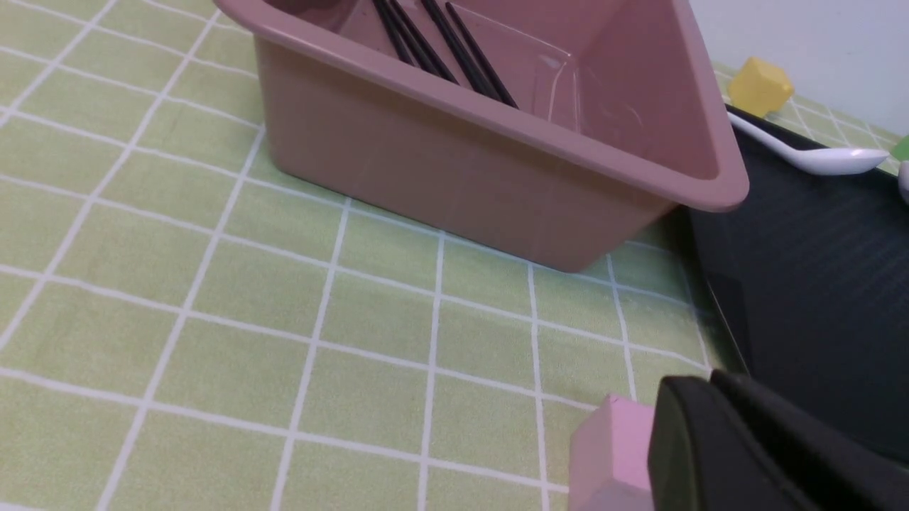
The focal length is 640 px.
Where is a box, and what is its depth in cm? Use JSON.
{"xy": [461, 171], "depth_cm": 27.2}
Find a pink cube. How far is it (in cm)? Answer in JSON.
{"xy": [614, 455], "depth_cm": 22.0}
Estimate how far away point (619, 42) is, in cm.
43.4
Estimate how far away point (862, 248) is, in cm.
45.2
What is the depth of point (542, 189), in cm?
27.2
